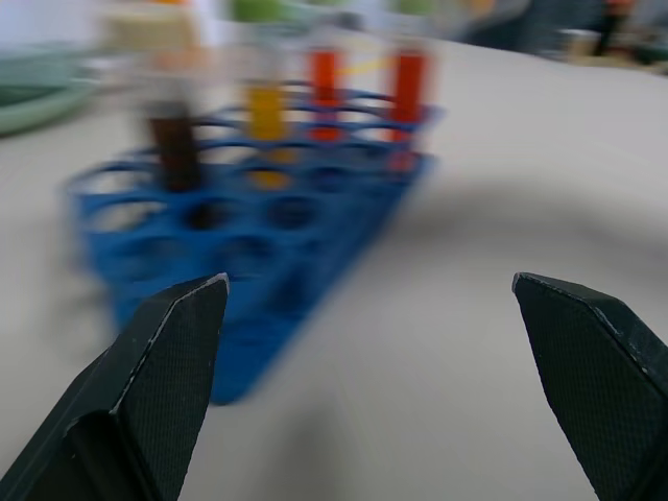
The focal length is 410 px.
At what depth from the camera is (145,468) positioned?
60 mm

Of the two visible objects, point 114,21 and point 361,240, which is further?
point 361,240

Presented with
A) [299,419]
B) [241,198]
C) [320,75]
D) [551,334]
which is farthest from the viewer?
[320,75]

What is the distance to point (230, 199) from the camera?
19.4 centimetres

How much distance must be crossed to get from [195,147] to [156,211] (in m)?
0.035

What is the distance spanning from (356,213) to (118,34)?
0.122 m

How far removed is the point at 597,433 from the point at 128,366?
7.8 cm

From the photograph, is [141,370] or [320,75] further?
[320,75]

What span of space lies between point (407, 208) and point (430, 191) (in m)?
0.028

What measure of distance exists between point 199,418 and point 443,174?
0.263 m

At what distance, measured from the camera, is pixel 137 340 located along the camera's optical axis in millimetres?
65

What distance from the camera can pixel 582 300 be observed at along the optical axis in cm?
7.4

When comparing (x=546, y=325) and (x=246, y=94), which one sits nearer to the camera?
(x=546, y=325)

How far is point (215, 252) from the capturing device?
16.7cm

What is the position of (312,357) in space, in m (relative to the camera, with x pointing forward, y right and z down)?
(0.172, -0.009, 0.044)

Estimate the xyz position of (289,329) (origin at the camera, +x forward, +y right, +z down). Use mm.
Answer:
(180, -19, 34)

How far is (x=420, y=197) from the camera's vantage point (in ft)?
0.914

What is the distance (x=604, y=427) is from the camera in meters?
0.069

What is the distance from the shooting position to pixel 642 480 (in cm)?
6.1

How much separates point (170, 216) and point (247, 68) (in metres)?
0.095

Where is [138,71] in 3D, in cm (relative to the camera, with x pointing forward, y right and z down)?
(16.0, -7.6, -7.0)

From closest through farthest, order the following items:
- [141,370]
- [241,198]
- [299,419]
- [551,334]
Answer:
[141,370], [551,334], [299,419], [241,198]

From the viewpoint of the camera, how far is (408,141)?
0.891 feet
